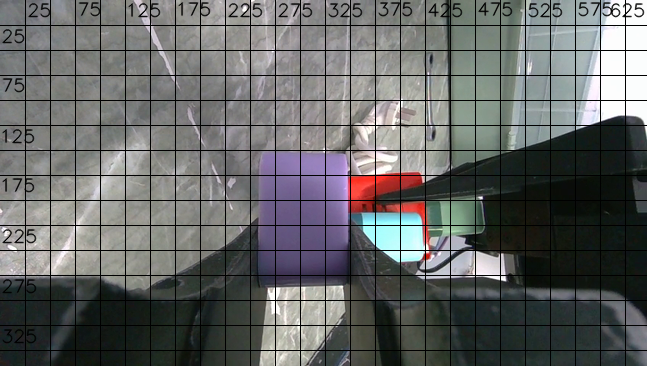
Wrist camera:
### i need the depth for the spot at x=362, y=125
36.0 centimetres

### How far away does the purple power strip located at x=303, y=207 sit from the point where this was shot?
12.0 centimetres

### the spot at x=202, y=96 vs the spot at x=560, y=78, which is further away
The spot at x=560, y=78

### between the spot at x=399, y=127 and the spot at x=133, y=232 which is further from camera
The spot at x=399, y=127

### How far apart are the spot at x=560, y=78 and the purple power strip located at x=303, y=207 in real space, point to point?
50.6 centimetres

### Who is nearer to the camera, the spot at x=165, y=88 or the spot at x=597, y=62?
The spot at x=165, y=88

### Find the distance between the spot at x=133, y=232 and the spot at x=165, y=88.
8.9 centimetres

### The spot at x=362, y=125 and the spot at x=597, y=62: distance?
34.0 centimetres

